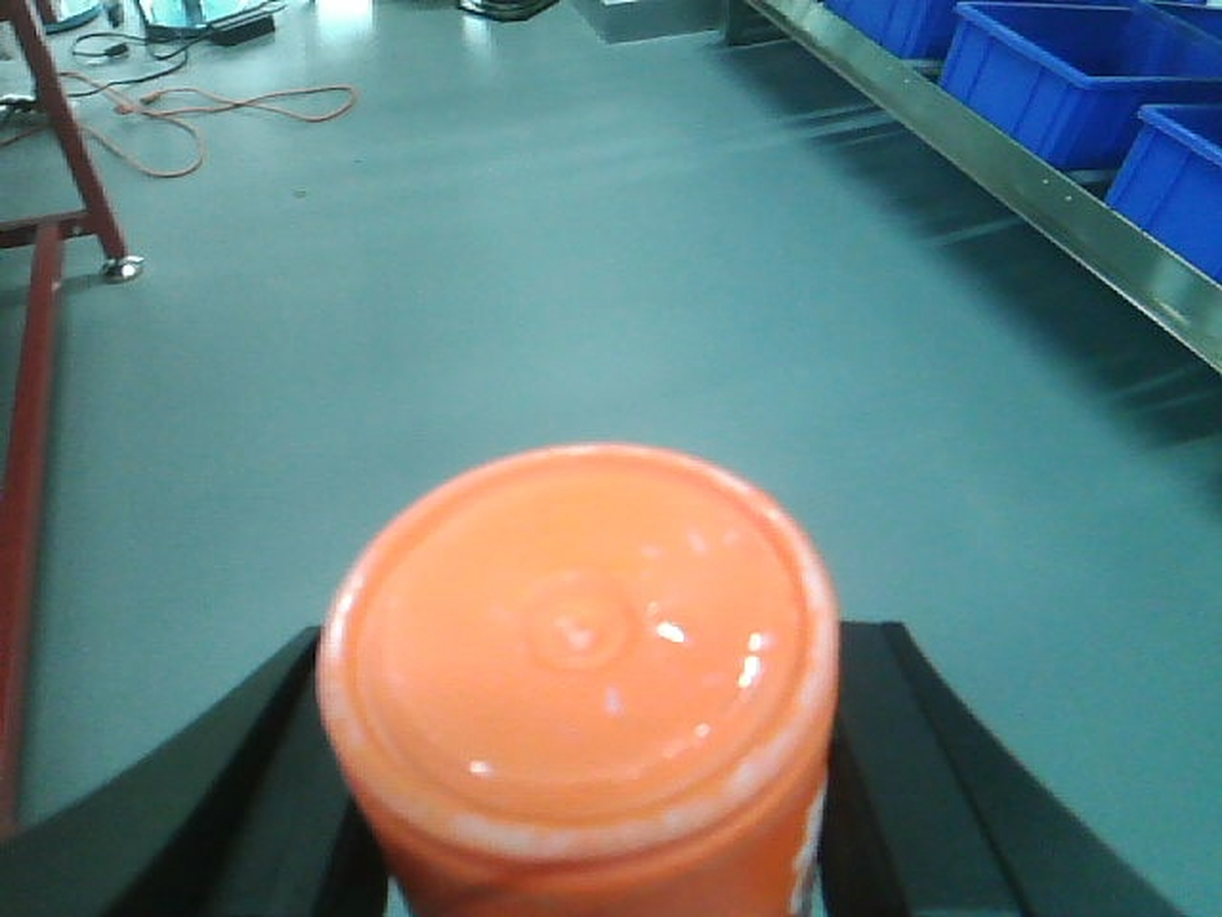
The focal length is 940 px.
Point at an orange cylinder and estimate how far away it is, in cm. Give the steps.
Location: (577, 640)
Opposite edges: (317, 680), (839, 680)
Span in pixels = 839 - 317 = 522 px
Physical span ≈ 5.2 cm
Depth = focal length · physical span / span in pixels = 940 · 5.2 / 522 = 9.4 cm
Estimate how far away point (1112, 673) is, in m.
1.34
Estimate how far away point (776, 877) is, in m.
0.09
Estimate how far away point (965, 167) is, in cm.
178.2
